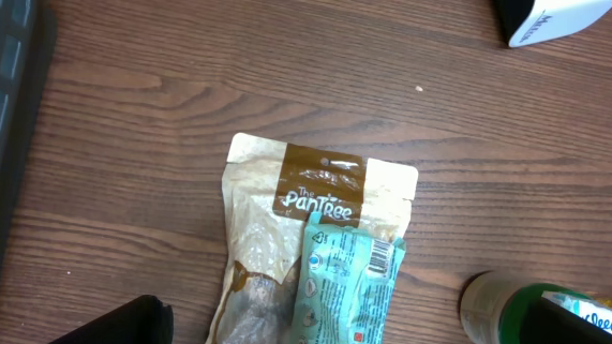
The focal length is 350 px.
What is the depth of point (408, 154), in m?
0.30
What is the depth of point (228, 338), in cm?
24.8
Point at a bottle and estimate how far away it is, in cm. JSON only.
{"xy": [498, 296], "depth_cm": 24.4}
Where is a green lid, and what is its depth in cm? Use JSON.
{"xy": [510, 342], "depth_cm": 21.7}
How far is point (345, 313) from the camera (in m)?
0.24
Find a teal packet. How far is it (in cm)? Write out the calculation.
Pixel: (351, 262)
Endpoints: (297, 298), (384, 317)
Apparent size = sqrt((384 - 297)^2 + (317 - 298)^2) = 89 px
True size: about 6.2 cm
Distance = focal length * true size / apparent size = 350 * 6.2 / 89 = 24.4 cm
